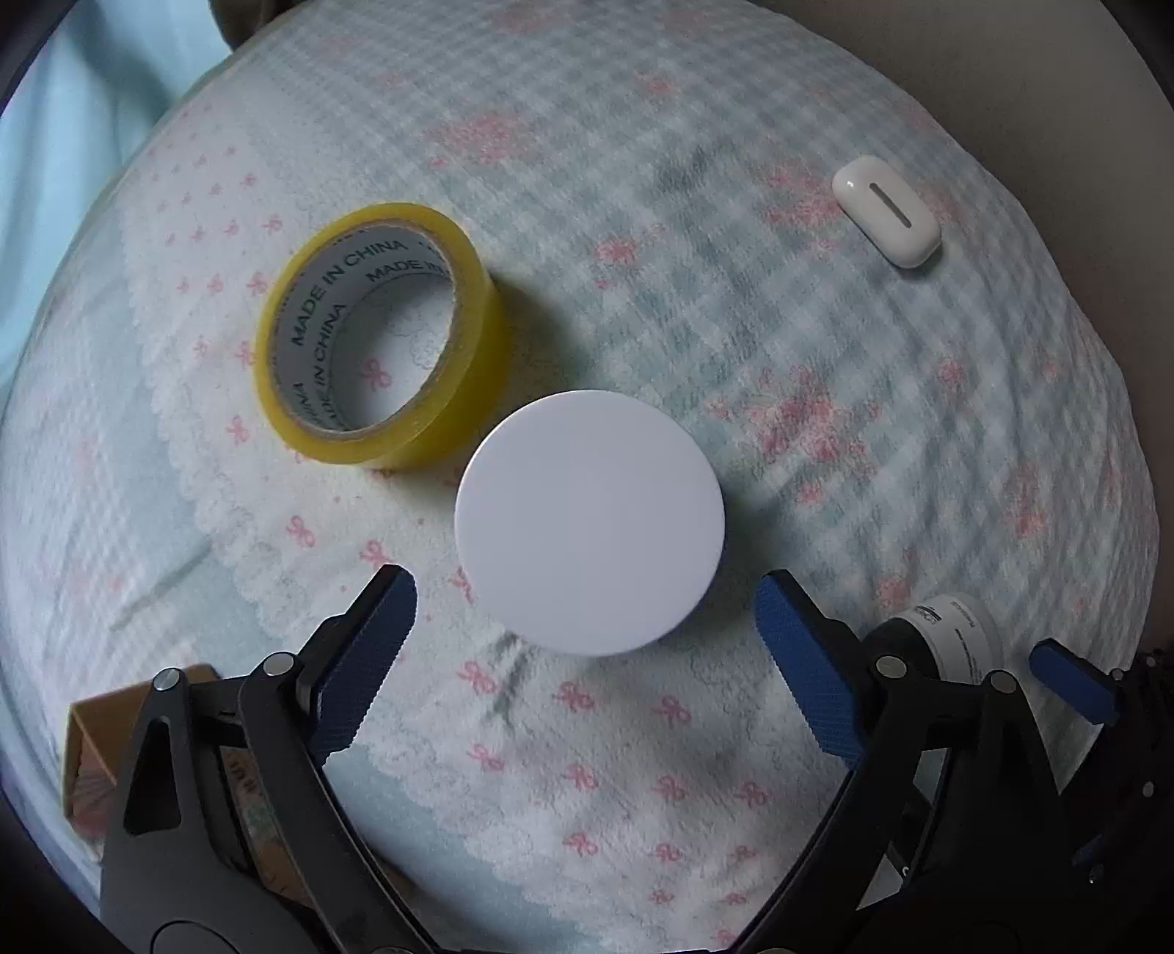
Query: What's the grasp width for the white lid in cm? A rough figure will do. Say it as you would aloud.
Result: seven centimetres
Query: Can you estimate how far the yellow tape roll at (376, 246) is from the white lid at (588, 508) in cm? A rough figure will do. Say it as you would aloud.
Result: thirteen centimetres
